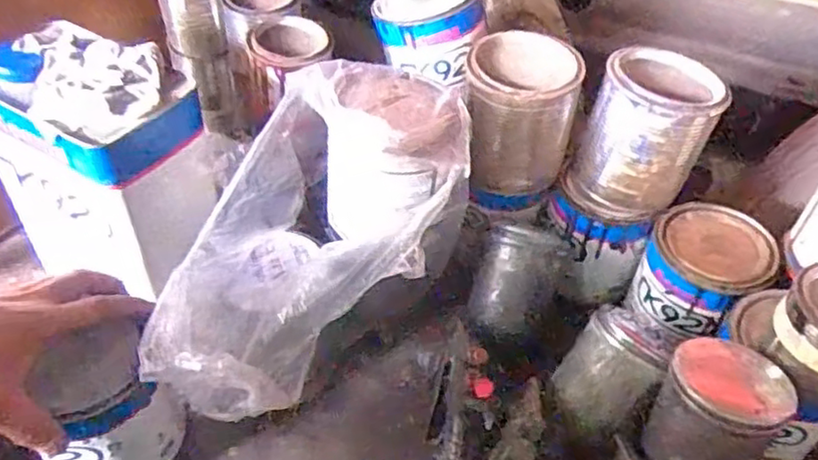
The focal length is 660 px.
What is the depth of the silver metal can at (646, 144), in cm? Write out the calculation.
Opposite edges: (679, 53), (603, 220)
Physical span ~ 16.2 cm
Span in the image = sqrt((679 - 603)**2 + (220 - 53)**2) = 183 px
Depth = focal length * physical span / span in the image = 660 * 16.2 / 183 = 58.4 cm
